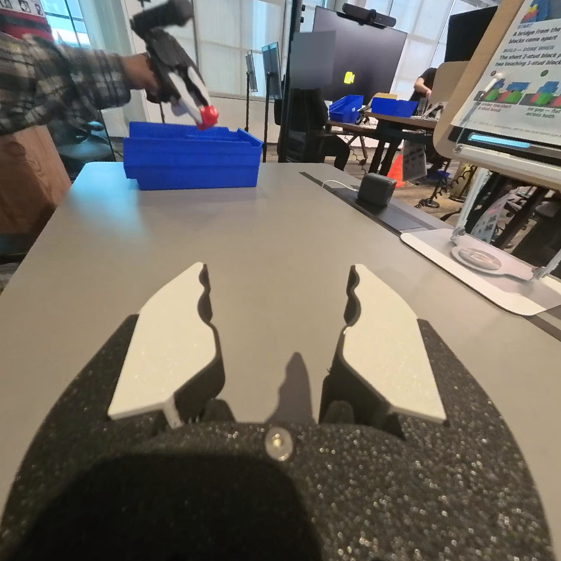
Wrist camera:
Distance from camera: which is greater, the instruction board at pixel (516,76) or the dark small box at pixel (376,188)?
The dark small box
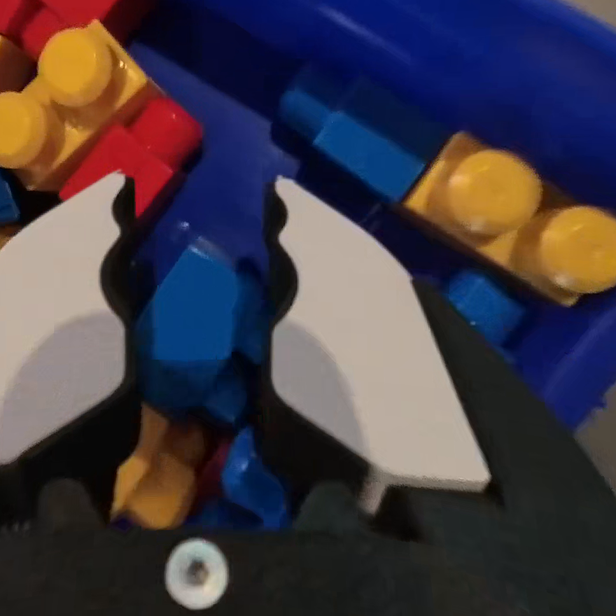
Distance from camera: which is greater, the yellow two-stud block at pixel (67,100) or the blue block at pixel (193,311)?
The blue block
